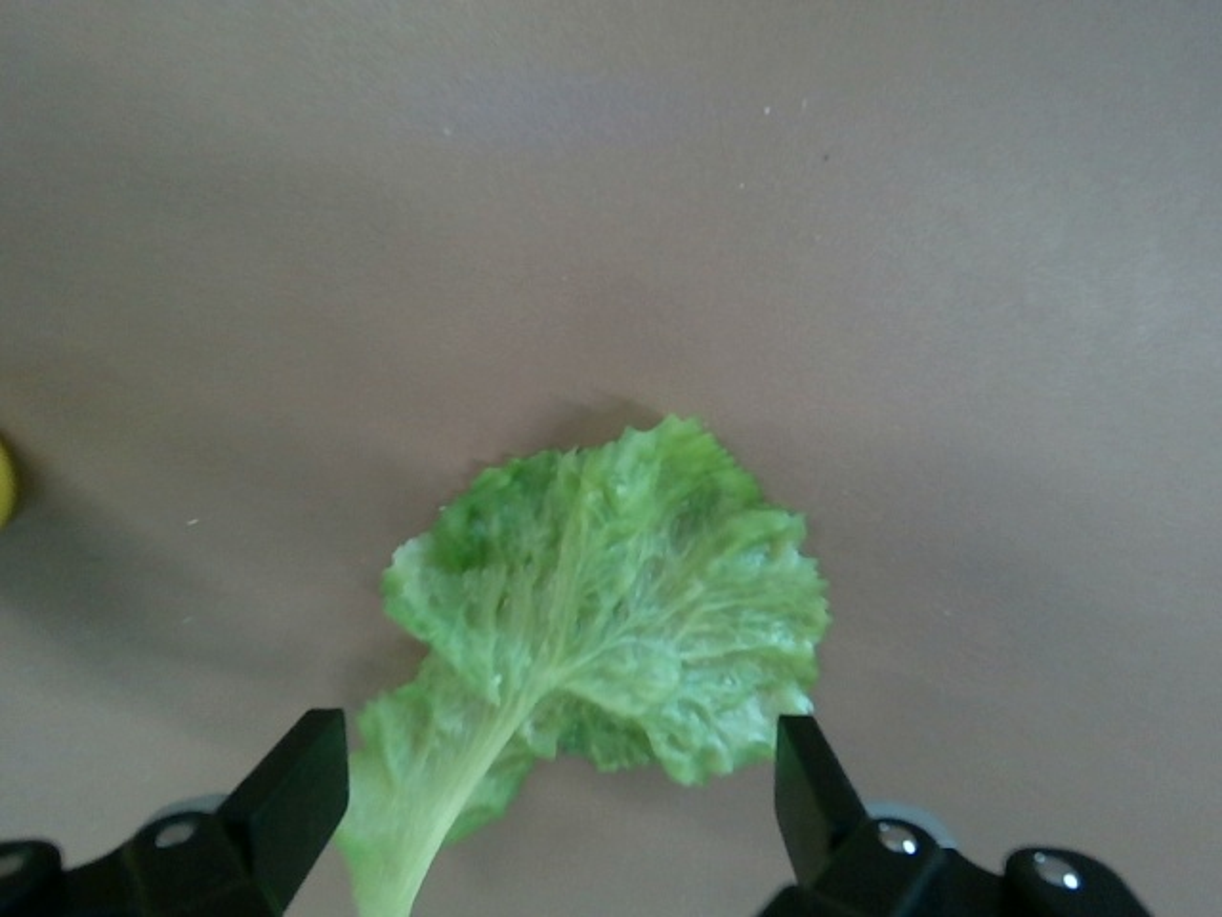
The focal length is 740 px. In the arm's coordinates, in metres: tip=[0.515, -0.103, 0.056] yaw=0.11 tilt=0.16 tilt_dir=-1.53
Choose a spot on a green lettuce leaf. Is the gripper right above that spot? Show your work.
Green lettuce leaf: pixel (617, 606)
Where the gripper would land: (576, 643)
Gap right in the image ≈ 0.011 m
Gap up in the image ≈ 0.010 m
Image right, in the arm's axes = (cos(yaw), sin(yaw)) = (cos(0.11), sin(0.11)) = (0.994, 0.110)
Image up, in the arm's axes = (-sin(yaw), cos(yaw)) = (-0.110, 0.994)
Move = gap right × image right + gap up × image up = 0.011 × (0.994, 0.110) + 0.010 × (-0.110, 0.994) = (0.010, 0.011) m
Target = tip + move = (0.515, -0.103) + (0.010, 0.011) = (0.525, -0.092) m
Distance to move = √(0.010² + 0.011²) = 0.015 m
Lined up (within 0.02 m)? 0.015 < 0.02, so yes
